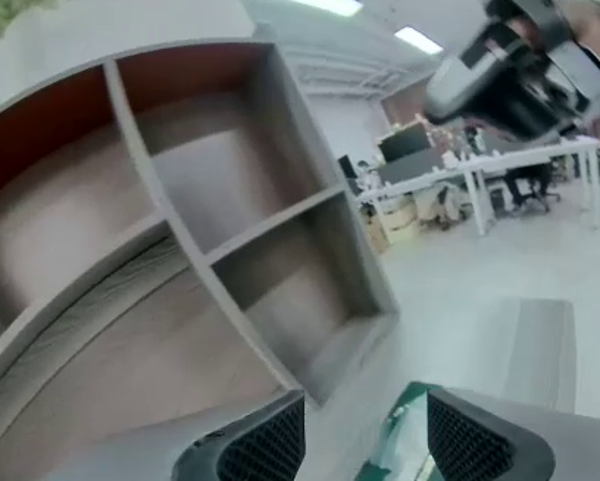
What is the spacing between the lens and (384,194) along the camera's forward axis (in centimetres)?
262.7

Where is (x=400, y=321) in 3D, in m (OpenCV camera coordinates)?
(0.196, 0.160, 0.389)

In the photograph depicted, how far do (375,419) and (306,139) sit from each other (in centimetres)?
45.9

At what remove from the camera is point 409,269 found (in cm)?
201.9

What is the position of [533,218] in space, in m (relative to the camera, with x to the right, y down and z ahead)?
(2.405, -0.368, 1.573)

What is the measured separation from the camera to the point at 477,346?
23.4cm

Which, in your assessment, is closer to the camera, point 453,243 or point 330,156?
point 330,156

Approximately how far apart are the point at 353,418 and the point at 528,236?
234.4 centimetres

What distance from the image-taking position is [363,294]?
465 millimetres

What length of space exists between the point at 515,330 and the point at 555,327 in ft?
0.204

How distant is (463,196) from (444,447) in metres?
3.417

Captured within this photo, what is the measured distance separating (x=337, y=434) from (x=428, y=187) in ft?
9.119

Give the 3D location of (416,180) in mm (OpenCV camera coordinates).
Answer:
(1205, -690, 2163)

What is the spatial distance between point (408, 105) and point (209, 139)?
495.6 cm

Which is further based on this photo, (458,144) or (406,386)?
(458,144)

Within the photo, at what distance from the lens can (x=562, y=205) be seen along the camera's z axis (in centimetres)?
143.5

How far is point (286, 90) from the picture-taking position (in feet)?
1.214

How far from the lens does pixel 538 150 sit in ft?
3.734

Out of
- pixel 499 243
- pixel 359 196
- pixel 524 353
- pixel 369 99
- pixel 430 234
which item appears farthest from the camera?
pixel 369 99

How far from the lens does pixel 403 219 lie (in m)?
2.678

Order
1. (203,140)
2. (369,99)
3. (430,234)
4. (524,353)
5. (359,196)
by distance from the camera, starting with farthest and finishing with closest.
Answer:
(369,99), (359,196), (430,234), (203,140), (524,353)

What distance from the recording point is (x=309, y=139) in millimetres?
387

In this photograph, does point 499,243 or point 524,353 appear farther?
point 499,243
